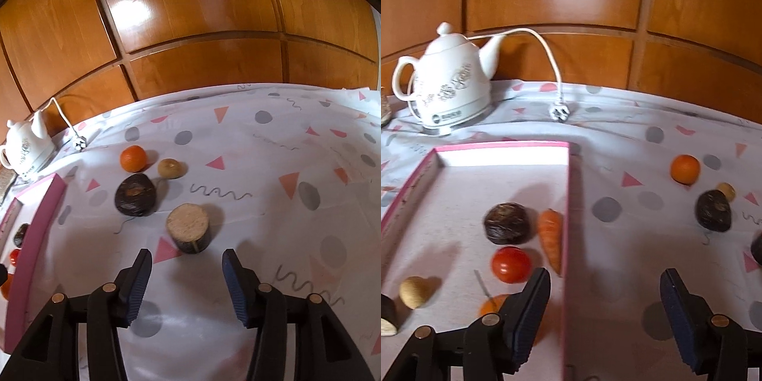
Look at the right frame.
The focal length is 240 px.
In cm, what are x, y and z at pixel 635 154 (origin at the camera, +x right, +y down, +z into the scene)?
(8.8, -5.2, 32.8)

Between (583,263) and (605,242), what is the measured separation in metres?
0.030

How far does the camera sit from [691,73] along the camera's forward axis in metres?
0.425

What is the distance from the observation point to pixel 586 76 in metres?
0.477

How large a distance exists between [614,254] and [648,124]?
24.8cm

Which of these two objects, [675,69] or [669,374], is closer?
[669,374]

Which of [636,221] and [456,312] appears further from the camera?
[636,221]

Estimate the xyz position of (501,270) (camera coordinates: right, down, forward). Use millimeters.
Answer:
(-52, 57, 165)

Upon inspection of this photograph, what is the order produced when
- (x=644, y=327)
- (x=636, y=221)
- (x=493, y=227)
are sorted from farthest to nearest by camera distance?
(x=636, y=221)
(x=493, y=227)
(x=644, y=327)

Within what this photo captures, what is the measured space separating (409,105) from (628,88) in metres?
0.487

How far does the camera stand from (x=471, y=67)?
1.152ft

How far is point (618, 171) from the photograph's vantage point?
29.5 centimetres

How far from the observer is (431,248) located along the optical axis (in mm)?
202

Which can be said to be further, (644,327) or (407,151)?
(407,151)

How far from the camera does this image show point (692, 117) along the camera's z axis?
0.445 metres

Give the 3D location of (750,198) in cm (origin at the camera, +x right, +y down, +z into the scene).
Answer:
(25.0, 0.8, 27.4)

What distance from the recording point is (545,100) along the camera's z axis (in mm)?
468

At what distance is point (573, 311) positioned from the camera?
0.163 meters

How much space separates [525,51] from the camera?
455 millimetres

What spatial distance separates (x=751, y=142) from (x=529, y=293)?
1.486 ft

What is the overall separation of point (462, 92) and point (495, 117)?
0.262 ft

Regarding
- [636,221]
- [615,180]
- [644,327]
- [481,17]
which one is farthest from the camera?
[481,17]

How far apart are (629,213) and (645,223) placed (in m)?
0.019
